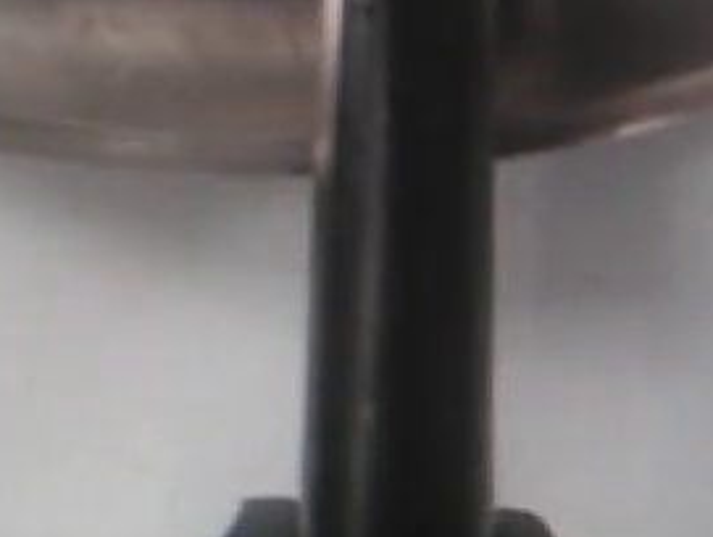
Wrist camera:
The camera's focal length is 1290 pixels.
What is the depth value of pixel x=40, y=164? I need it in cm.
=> 13.2
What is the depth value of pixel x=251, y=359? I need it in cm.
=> 13.2
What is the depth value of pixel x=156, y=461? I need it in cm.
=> 13.5
